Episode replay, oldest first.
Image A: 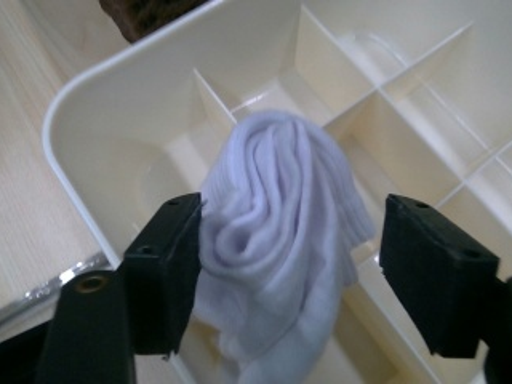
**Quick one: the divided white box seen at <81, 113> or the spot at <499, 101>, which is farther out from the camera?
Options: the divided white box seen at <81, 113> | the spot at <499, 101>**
the spot at <499, 101>

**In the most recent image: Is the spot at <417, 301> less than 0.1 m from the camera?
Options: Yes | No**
Yes

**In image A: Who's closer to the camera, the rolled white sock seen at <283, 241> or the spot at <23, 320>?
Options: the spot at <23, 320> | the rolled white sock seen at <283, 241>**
the rolled white sock seen at <283, 241>

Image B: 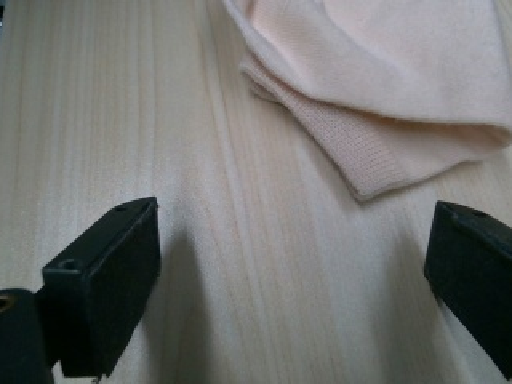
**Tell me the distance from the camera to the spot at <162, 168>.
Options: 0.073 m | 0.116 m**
0.116 m

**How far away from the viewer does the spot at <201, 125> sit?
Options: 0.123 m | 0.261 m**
0.123 m

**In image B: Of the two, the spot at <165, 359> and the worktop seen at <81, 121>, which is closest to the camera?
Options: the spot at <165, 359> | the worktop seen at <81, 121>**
the spot at <165, 359>

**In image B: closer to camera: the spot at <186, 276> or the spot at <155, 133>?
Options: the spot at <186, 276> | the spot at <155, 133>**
the spot at <186, 276>

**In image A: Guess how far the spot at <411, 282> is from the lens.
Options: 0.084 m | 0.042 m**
0.084 m

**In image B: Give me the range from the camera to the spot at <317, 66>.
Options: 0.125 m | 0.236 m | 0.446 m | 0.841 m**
0.125 m

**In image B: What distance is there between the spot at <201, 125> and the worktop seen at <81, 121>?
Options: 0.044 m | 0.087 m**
0.044 m

